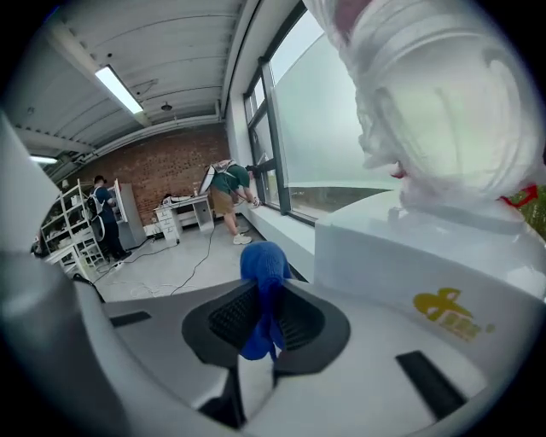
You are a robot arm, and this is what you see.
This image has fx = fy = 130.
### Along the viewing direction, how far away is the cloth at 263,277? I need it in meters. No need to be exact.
0.1 m

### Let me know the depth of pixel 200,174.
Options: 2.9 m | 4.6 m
2.9 m

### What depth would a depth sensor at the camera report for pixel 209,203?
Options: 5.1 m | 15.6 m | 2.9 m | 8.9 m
2.9 m

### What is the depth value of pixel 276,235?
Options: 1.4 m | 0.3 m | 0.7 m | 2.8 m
1.4 m

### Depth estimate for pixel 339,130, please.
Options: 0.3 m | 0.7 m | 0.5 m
0.7 m

